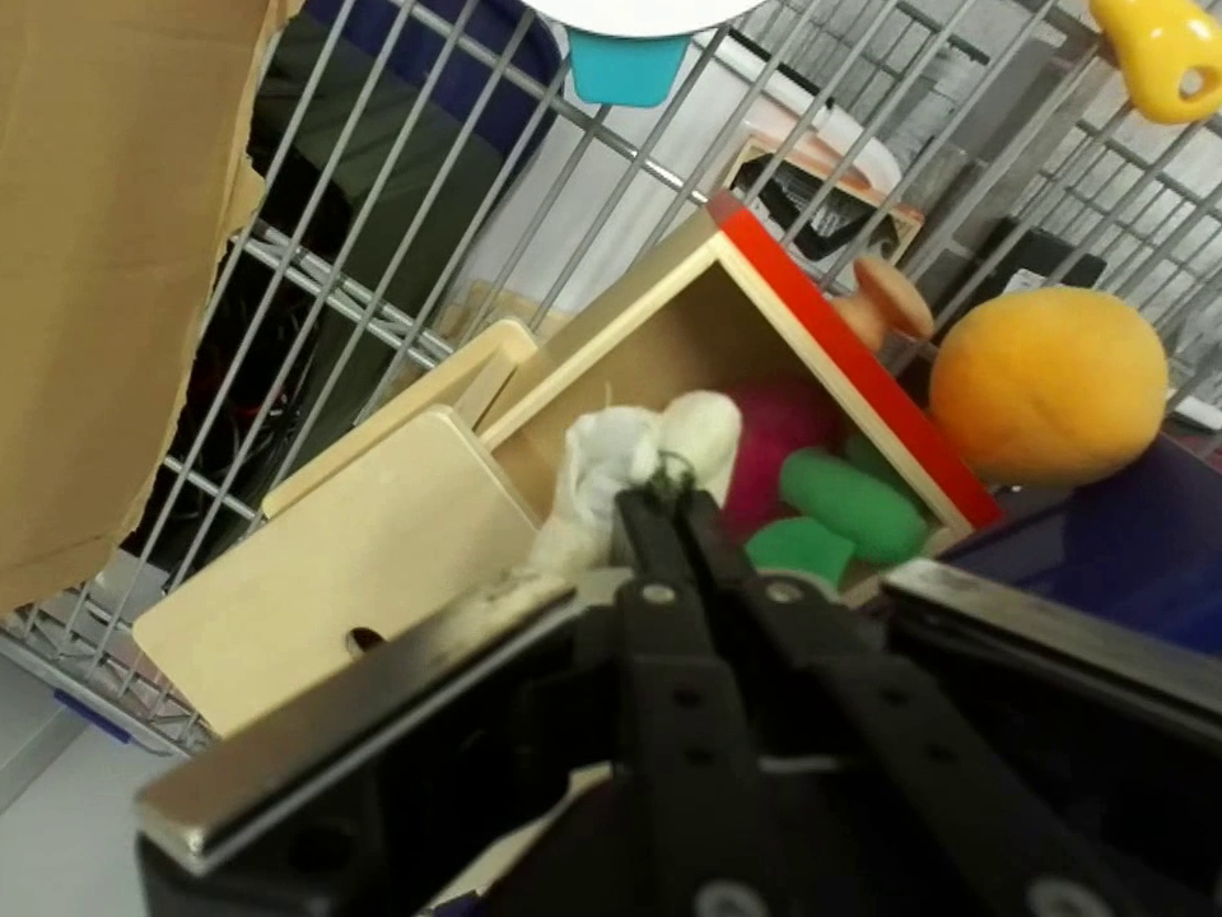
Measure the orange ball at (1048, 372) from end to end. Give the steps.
Physical span ~ 6.2 cm
Edge pixels: (1048, 287), (1048, 485)
Span in pixels = 485 - 287 = 198 px
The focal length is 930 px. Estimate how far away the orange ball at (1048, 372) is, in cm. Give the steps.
Distance = focal length * physical span / span in pixels = 930 * 6.2 / 198 = 29.1 cm
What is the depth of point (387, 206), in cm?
39.7
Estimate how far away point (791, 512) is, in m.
0.30
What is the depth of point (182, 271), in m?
0.39
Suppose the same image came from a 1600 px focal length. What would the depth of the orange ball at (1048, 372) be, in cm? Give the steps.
Distance = focal length * physical span / span in pixels = 1600 * 6.2 / 198 = 50.1 cm
